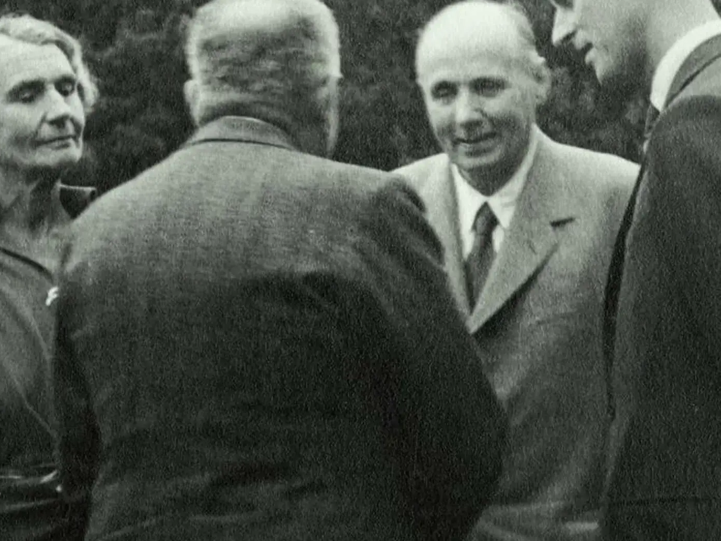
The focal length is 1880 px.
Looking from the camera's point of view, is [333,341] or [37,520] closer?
[333,341]

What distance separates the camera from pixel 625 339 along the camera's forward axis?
3.24m

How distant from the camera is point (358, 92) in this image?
46.4 feet

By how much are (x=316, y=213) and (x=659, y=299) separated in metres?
0.61

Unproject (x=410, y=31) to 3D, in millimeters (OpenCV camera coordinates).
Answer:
(386, -1857, 14612)

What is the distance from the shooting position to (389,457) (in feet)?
11.1

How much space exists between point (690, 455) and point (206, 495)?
814mm

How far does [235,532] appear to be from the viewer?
124 inches

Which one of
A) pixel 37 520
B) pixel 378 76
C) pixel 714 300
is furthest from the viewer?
pixel 378 76

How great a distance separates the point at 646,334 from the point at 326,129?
2.72 feet

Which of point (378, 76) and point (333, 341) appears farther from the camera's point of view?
point (378, 76)

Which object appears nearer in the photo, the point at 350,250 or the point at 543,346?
the point at 350,250

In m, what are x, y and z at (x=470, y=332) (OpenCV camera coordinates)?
(0.22, 0.12, 3.75)

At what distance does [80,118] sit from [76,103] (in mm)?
44

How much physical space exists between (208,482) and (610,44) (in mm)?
1192

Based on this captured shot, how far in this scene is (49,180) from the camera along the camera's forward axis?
15.7 feet

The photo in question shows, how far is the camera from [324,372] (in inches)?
128

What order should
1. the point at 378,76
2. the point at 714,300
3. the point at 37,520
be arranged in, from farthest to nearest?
the point at 378,76 > the point at 37,520 > the point at 714,300

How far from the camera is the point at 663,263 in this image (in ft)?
10.5

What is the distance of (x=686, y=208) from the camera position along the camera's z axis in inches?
124

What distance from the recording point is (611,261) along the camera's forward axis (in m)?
3.43

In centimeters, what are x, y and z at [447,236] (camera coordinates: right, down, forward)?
(23, -9, 494)

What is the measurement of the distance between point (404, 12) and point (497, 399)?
1129 cm
